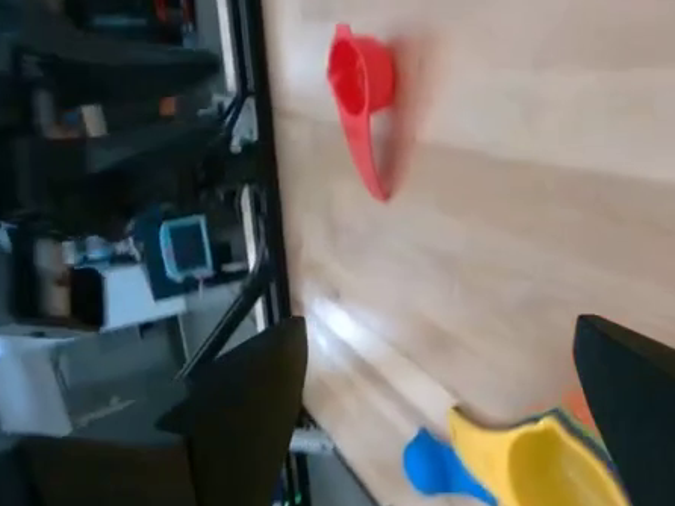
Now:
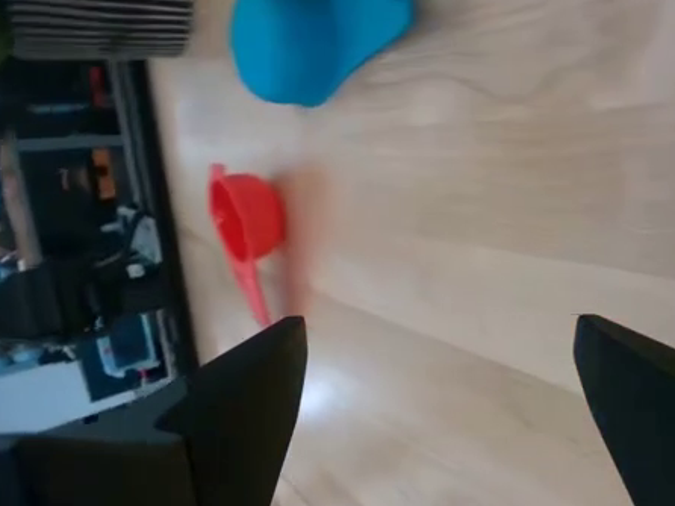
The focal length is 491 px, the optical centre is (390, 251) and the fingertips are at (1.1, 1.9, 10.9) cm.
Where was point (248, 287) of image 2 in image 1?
[360, 139]
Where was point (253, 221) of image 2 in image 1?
[373, 75]
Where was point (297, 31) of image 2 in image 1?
out of view
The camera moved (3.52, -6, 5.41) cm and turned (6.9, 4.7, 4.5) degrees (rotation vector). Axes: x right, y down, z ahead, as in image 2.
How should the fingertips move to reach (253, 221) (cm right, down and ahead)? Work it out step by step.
Match in image 1: (373, 75)
Lens distortion: small
Without the rotation = (373, 75) rotated by (-6.9, -4.7, -4.5) degrees = (323, 142)
Disparity in y = 142 − 221 = -79 px
Pixels from centre = 142 − 251 = -109 px
Depth = (focal length × move down − pixels from centre × move ahead) ÷ disparity = (491 × (-6) − (-109) × 5.41) ÷ (-79) = (-2946 − (-589.69)) ÷ (-79) = -2356.31 ÷ (-79) = 29.8 cm
Right of the camera = (x − centre x) × depth ÷ focal length = (253 − 390) × 29.8 ÷ 491 = -8.3 cm
Down from the camera = (y − centre y) × depth ÷ focal length = (221 − 251) × 29.8 ÷ 491 = -1.8 cm
Offset = (right, down, depth) − fingertips = (-8.3, -1.8, 29.8) − (1.1, 1.9, 10.9) = (-9.4, -3.7, 18.9) cm
Between the fingers? no
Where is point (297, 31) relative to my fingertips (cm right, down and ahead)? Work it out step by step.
Match in image 1: out of view, so can't triangulate
Depth by eye ≈ 22.3 cm
Right of the camera = (x − centre x) × depth ÷ focal length = (297 − 390) × 22.3 ÷ 491 = -4.2 cm
Down from the camera = (y − centre y) × depth ÷ focal length = (31 − 251) × 22.3 ÷ 491 = -10.0 cm
Offset = (right, down, depth) − fingertips = (-4.2, -10.0, 22.3) − (1.1, 1.9, 10.9) = (-5.3, -11.9, 11.4) cm
Between the fingers? no
